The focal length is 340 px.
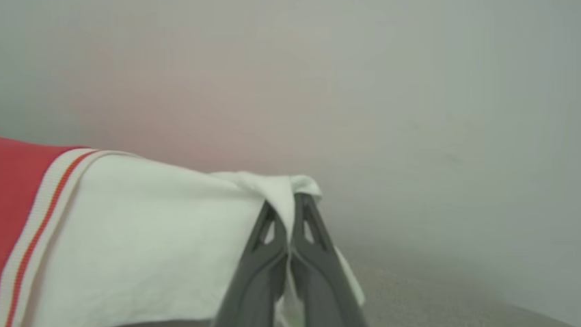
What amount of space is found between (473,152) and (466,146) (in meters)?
0.012

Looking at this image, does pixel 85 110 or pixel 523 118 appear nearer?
pixel 523 118

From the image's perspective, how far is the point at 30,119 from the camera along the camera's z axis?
1.668 feet

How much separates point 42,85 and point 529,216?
685 mm

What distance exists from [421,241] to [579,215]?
0.191m

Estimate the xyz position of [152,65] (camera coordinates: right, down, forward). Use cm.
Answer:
(-17.2, -12.3, 42.0)

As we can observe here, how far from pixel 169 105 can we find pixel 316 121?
19.7cm

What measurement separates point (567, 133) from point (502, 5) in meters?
0.159

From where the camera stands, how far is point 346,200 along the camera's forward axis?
1.523 feet

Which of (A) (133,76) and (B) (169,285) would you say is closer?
(B) (169,285)

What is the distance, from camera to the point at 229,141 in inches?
17.87

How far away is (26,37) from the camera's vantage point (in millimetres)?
437

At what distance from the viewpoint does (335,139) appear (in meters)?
0.421

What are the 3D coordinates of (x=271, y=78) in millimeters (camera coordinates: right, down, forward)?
(-22, -100, 398)

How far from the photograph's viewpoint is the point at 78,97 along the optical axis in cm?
46.8

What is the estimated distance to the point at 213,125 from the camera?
17.60 inches

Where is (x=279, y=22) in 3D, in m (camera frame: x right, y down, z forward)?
(-0.011, -0.150, 0.365)

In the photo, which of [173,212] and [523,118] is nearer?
[173,212]

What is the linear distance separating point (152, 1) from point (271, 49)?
0.478 ft

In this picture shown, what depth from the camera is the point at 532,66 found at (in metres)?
0.334

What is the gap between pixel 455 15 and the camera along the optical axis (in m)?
0.327

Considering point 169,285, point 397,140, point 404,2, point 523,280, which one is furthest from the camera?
point 523,280

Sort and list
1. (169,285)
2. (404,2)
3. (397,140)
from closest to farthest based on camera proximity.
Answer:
(169,285), (404,2), (397,140)
